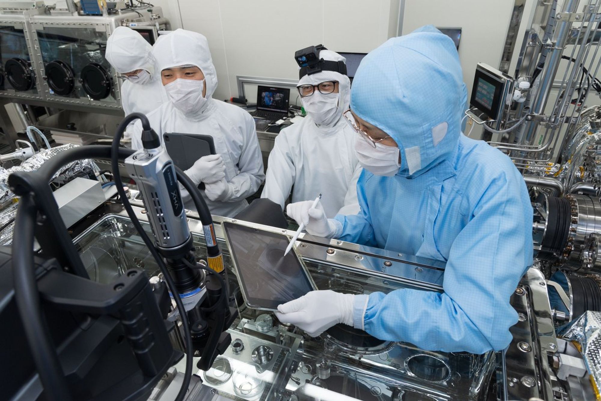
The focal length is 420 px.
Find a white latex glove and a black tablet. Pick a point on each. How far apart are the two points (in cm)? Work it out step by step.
White latex glove: pixel (318, 311), depth ≈ 88.0 cm
Black tablet: pixel (265, 267), depth ≈ 95.4 cm
Gap in the image plane ≈ 13.9 cm
Depth gap = 95.4 - 88.0 = 7.4 cm
Straight-line distance = √(gap in the image plane² + depth gap²) = √(13.9² + 7.4²) = 15.7 cm
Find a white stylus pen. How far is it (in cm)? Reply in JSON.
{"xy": [300, 228], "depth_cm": 104.2}
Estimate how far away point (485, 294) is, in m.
0.818
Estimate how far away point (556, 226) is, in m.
1.431
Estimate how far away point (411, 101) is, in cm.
82.3
